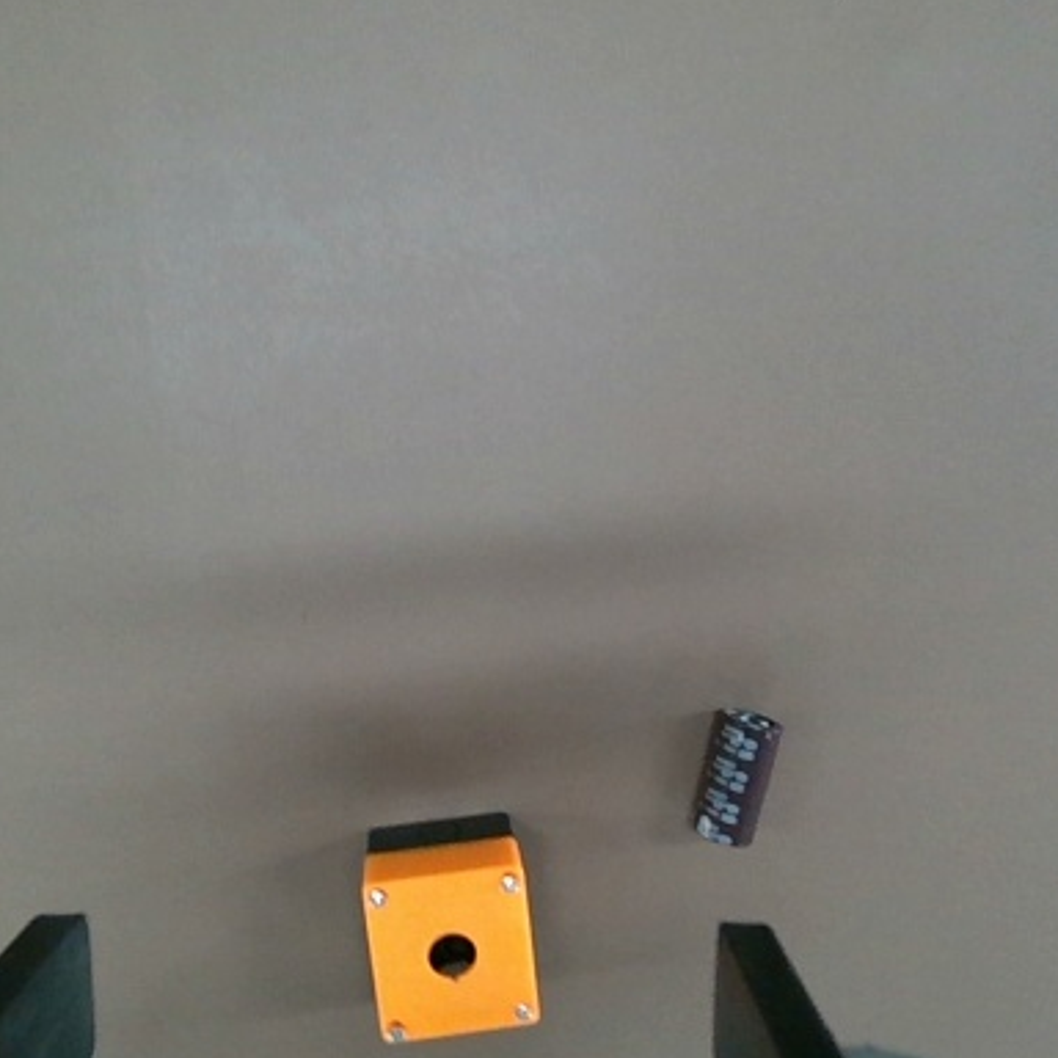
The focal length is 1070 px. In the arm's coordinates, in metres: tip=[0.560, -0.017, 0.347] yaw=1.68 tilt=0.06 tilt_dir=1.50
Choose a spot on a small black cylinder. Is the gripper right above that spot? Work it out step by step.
Small black cylinder: at (742, 737)
Going straight down, the gripper lands at: (409, 593)
Gap right in the picture: about 0.158 m
Gap up in the picture: about -0.071 m
Picture right, in the arm's axes = (cos(yaw), sin(yaw)) = (cos(1.68), sin(1.68)) = (-0.109, 0.994)
Picture up, in the arm's axes = (-sin(yaw), cos(yaw)) = (-0.994, -0.109)
Move = gap right * picture right + gap up * picture up = 0.158 * (-0.109, 0.994) + (-0.071) * (-0.994, -0.109) = (0.053, 0.165) m
New position = tip + move = (0.560, -0.017) + (0.053, 0.165) = (0.613, 0.148) m
Length of the move = sqrt(0.053^2 + 0.165^2) = 0.173 m
Lined up (within 0.02 m)? 0.173 >= 0.02, so no
